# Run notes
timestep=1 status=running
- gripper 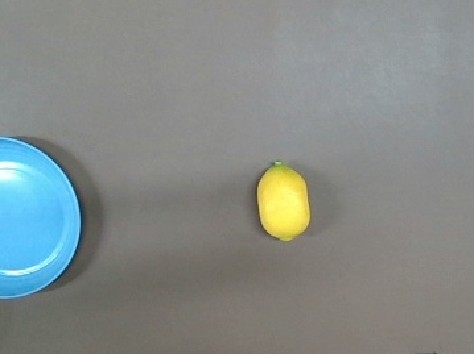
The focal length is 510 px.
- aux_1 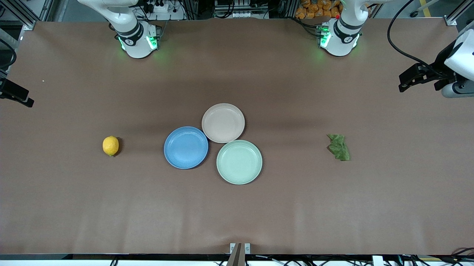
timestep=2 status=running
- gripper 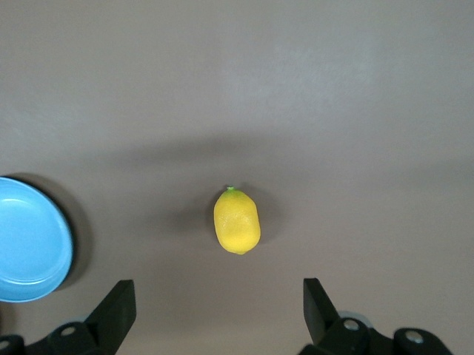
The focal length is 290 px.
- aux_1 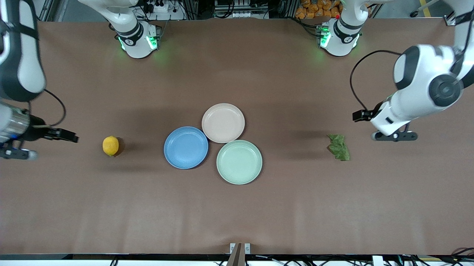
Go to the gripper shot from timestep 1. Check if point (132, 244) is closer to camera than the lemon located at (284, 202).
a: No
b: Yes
a
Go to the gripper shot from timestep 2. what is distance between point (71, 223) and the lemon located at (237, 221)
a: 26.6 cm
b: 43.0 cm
a
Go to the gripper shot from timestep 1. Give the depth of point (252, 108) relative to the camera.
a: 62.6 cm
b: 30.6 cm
a
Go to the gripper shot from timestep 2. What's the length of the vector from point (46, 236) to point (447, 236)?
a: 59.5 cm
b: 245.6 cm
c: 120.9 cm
a
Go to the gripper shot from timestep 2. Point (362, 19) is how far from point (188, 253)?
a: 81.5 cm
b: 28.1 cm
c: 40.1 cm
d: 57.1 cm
c
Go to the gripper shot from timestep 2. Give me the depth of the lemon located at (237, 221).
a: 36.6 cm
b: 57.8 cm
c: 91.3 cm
a
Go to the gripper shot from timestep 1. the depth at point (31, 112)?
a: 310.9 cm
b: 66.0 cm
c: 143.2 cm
b
